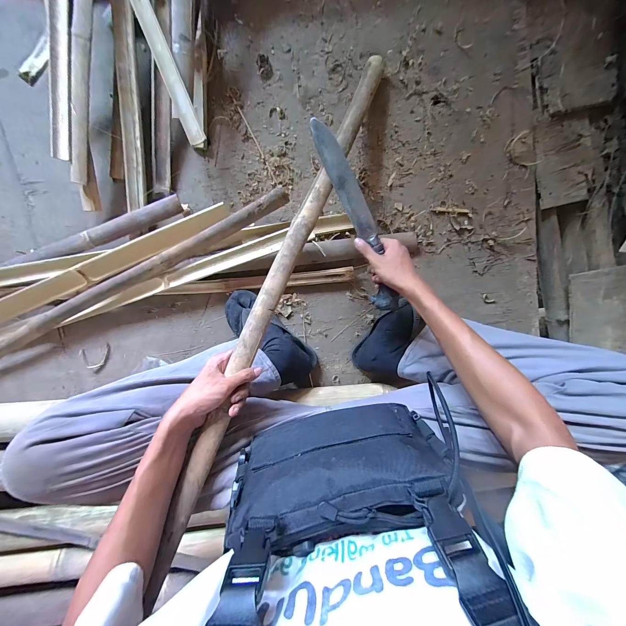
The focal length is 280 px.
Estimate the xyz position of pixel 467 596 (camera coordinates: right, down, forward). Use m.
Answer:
(0.103, 0.189, 0.184)

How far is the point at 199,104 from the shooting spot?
1.871 ft

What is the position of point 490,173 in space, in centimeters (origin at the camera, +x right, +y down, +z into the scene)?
(39.3, -30.9, 61.1)

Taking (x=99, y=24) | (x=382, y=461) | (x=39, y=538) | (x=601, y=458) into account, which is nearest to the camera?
(x=382, y=461)

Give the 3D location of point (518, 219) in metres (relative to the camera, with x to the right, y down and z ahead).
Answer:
(0.466, -0.212, 0.625)

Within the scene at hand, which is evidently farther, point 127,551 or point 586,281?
point 586,281

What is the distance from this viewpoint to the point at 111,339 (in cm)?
63.8

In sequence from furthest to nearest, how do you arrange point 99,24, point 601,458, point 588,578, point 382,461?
1. point 601,458
2. point 99,24
3. point 382,461
4. point 588,578

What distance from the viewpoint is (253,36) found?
58.0 cm

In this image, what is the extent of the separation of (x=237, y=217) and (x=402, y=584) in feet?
1.918

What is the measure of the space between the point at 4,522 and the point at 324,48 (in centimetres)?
124.7

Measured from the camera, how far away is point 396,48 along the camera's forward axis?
57.4 cm

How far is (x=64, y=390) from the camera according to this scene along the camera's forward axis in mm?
650

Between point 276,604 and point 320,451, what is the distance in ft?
0.412

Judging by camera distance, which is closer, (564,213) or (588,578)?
(588,578)

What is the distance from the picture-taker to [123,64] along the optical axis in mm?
528

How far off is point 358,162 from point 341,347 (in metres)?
0.415

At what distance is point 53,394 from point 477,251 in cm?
104.7

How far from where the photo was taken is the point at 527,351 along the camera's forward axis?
42.3 cm

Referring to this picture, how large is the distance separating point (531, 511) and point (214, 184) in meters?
0.713

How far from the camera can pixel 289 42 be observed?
0.581 m

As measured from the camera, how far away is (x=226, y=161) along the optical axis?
60.1 cm
